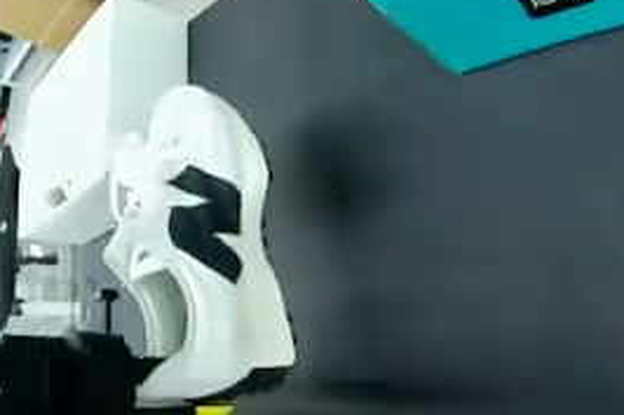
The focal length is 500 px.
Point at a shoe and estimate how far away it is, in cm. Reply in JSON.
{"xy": [193, 270], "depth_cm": 35.7}
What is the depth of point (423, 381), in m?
0.428
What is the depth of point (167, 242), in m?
0.360
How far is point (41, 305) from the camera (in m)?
1.716
